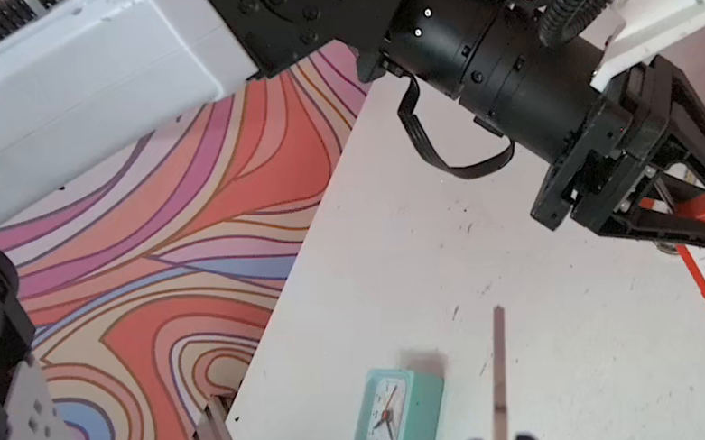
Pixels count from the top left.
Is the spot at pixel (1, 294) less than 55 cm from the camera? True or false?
true
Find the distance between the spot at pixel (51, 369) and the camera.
about 78.2 cm
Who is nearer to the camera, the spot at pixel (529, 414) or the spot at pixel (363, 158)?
the spot at pixel (529, 414)
